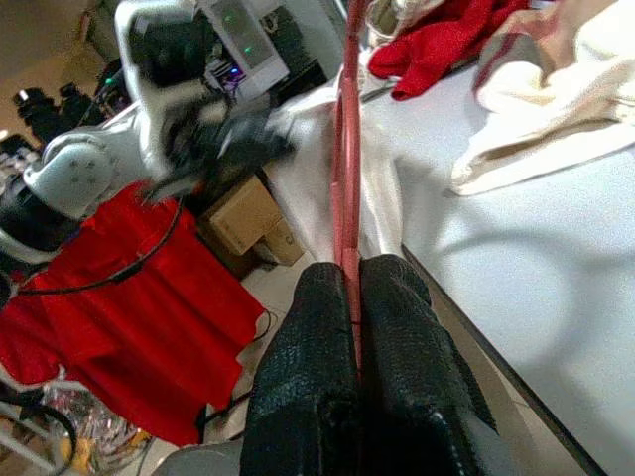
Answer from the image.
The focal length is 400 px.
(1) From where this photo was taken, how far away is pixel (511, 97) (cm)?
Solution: 25.2 cm or so.
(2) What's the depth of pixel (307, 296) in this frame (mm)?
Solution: The camera is 77 mm from pixel (307, 296).
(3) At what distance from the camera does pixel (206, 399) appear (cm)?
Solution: 104.5 cm, roughly.
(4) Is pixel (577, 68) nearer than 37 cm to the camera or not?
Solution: yes
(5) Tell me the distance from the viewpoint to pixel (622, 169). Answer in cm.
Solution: The depth is 16.7 cm.
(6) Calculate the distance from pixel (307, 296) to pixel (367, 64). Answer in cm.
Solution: Around 50.6 cm, point to point.
